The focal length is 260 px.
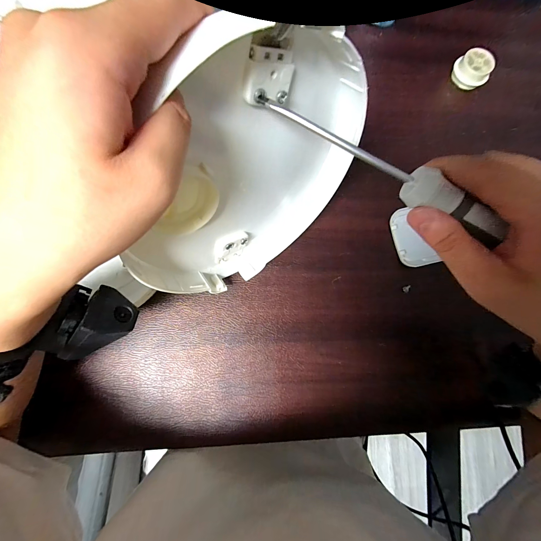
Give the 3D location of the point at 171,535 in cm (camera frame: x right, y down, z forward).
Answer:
(-7.6, 20.2, 20.1)

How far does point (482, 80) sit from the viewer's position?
35.4cm

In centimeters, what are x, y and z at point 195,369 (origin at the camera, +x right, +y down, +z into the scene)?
(-8.1, 10.7, 28.5)

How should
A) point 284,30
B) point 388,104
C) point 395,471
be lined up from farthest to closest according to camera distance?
point 395,471
point 388,104
point 284,30

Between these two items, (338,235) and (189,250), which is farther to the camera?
(338,235)

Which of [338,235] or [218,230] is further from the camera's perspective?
[338,235]

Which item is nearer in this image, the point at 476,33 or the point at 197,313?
the point at 197,313

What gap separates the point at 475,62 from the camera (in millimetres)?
346

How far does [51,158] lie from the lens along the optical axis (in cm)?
8.3

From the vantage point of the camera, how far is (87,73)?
0.258 ft

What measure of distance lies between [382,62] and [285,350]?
16.43 inches

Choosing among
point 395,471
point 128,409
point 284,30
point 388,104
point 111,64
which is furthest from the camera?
point 395,471

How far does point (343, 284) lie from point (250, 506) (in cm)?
23.5

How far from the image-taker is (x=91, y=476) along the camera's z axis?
357mm

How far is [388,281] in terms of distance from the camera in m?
0.317

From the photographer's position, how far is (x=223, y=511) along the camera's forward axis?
0.756ft

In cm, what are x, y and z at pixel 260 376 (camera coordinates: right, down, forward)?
(-1.2, 11.7, 29.0)

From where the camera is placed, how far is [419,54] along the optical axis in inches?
14.74

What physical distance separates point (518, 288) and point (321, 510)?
0.232 m

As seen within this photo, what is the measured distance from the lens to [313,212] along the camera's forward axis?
0.937 ft

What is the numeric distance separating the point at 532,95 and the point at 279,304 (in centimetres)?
47.8

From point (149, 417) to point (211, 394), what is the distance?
66 mm

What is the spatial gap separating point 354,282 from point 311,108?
0.193m
